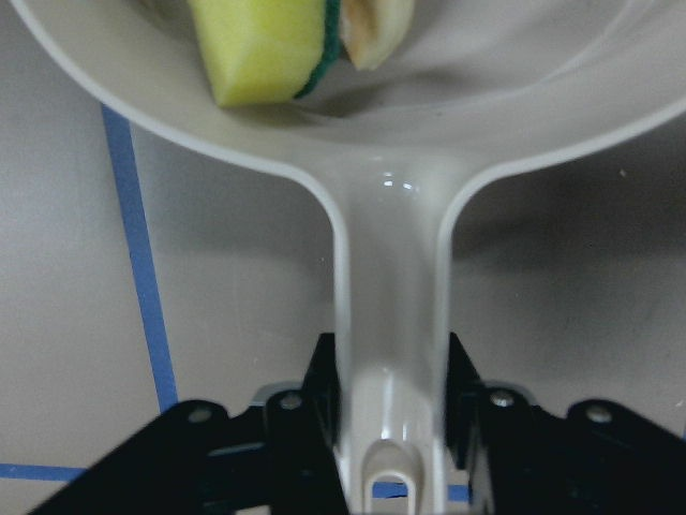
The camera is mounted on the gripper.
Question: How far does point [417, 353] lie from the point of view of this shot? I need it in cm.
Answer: Around 14.5 centimetres.

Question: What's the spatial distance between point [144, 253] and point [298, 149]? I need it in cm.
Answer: About 10.0 centimetres, straight-line.

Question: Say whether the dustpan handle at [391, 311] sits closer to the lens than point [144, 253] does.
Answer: Yes.

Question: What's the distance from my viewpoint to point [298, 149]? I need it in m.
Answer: It's roughly 0.146 metres from the lens.

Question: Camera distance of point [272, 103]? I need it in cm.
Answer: The camera is 16.8 centimetres from point [272, 103].

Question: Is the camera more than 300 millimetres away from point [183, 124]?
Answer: No.

